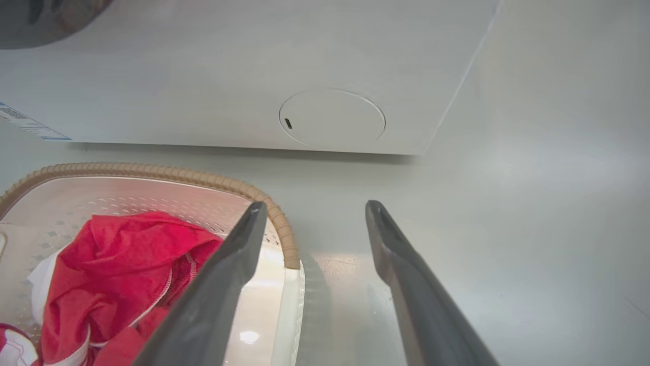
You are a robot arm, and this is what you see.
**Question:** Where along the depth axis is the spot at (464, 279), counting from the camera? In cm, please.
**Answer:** 26 cm

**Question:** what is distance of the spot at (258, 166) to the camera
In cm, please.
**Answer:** 34 cm

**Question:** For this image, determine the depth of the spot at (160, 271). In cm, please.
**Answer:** 23 cm

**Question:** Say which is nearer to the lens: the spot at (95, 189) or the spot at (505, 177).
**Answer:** the spot at (95, 189)

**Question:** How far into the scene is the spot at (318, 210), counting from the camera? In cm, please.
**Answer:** 31 cm

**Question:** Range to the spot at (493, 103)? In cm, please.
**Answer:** 33 cm

